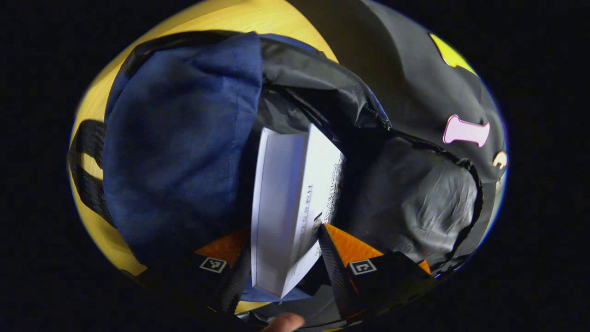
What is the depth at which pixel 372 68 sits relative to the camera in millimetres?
260

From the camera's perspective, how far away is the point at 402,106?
32.9 centimetres

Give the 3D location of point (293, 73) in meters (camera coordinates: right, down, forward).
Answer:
(-0.001, -0.081, 0.089)

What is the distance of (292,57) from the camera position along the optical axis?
8.3 centimetres

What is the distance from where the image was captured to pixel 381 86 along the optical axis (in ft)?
1.014

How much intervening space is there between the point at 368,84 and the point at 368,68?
6.8 cm

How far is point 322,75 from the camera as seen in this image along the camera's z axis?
3.76 inches

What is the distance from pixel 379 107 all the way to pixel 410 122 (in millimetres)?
353

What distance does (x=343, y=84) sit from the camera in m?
0.103

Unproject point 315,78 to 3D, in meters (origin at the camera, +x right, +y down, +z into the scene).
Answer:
(0.016, -0.080, 0.095)

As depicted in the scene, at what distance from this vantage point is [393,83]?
0.890ft

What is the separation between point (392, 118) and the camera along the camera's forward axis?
0.351 m

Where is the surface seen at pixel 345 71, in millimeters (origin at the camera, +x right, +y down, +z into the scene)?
(46, -99, 99)

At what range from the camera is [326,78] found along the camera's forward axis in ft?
0.319
